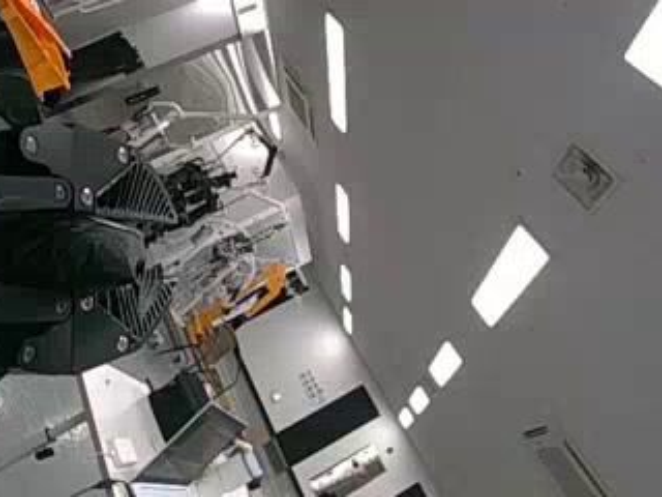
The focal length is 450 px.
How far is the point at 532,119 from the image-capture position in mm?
2301

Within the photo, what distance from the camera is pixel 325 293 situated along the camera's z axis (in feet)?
26.962

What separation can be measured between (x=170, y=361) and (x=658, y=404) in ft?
13.145

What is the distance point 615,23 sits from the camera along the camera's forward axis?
5.605 ft

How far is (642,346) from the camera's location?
232.4 cm

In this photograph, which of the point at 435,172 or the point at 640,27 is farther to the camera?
the point at 435,172

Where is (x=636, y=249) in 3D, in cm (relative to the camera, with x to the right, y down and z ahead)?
(139.7, 0.4, 208.8)

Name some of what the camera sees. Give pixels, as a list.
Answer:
- glossy black packet (46,251)

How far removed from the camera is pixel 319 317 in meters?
8.113

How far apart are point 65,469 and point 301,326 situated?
19.851 feet

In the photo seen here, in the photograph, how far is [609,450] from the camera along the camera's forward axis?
2992 millimetres

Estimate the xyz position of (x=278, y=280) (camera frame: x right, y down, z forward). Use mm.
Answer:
(-778, 468, 6580)

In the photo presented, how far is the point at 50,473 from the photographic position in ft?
6.365

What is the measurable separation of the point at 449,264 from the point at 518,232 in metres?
1.235

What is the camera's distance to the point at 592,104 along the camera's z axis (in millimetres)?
1951

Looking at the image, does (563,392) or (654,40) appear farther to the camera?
(563,392)

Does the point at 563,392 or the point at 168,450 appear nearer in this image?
the point at 168,450

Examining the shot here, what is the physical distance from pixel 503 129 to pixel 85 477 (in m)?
2.847
